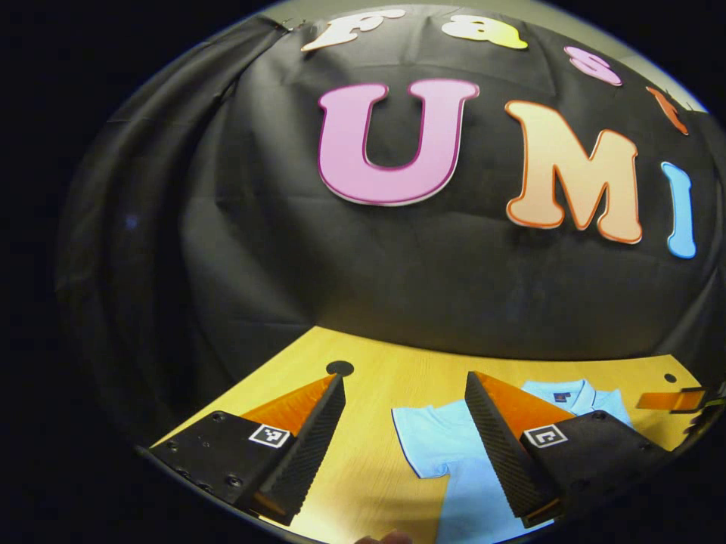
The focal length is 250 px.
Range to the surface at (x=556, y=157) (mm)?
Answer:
Around 278 millimeters.
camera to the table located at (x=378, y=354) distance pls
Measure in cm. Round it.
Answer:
Around 45 centimeters.
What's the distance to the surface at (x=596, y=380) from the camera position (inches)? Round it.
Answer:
Around 10 inches.
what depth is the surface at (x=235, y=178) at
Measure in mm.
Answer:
Around 502 millimeters.
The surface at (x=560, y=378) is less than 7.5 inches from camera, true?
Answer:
Nope.
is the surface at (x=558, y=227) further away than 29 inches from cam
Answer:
Nope.
